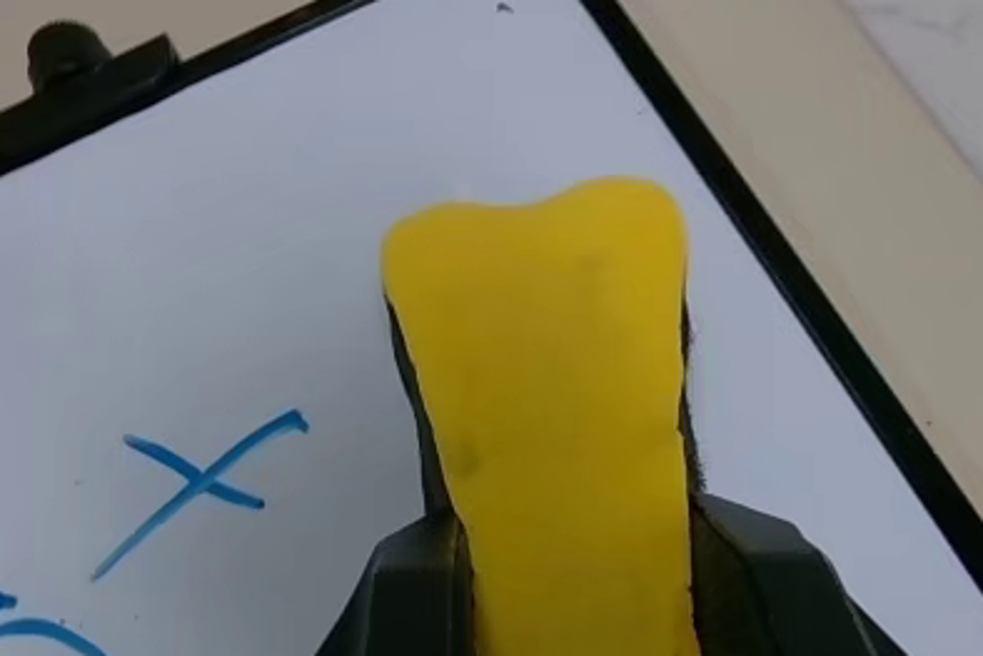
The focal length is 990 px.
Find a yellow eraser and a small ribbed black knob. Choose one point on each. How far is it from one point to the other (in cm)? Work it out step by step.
Yellow eraser: at (535, 310), depth ≈ 10.1 cm
Small ribbed black knob: at (63, 48), depth ≈ 16.4 cm
Difference in the image plane ≈ 9.3 cm
Depth difference = 16.4 - 10.1 = 6.3 cm
Distance = √(difference in the image plane² + depth difference²) = √(9.3² + 6.3²) = 11.2 cm
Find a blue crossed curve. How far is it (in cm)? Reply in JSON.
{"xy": [198, 480], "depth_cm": 13.8}
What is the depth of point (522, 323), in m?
0.10
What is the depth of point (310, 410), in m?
0.14
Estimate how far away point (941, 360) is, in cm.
13.8
